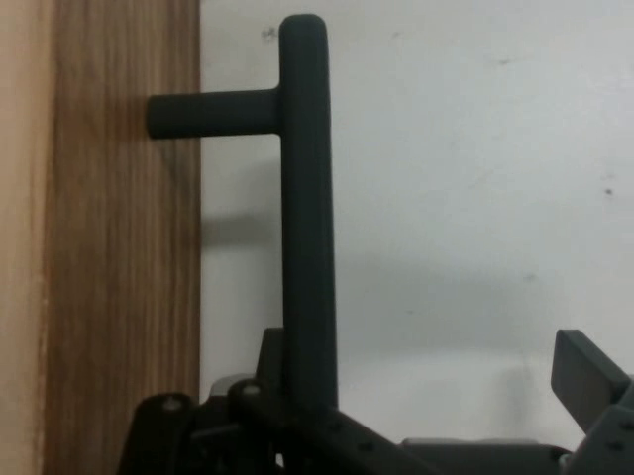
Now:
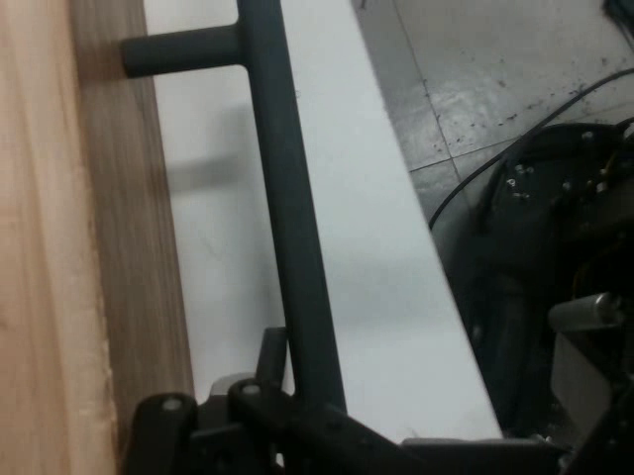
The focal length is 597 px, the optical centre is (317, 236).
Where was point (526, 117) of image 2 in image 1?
out of view
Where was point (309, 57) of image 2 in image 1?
out of view
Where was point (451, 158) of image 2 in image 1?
out of view
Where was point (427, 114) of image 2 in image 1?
out of view
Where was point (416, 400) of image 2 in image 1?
out of view
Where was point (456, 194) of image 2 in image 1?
out of view
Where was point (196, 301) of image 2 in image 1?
out of view
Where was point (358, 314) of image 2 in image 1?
out of view
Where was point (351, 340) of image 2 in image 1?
out of view
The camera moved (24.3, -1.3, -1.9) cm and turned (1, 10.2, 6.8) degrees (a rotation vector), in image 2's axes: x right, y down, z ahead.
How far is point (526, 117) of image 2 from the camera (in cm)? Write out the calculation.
Match in image 1: out of view, so can't triangulate
Estimated depth ≈ 90.7 cm
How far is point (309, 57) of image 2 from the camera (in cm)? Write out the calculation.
Match in image 1: out of view, so can't triangulate
Estimated depth ≈ 27.9 cm
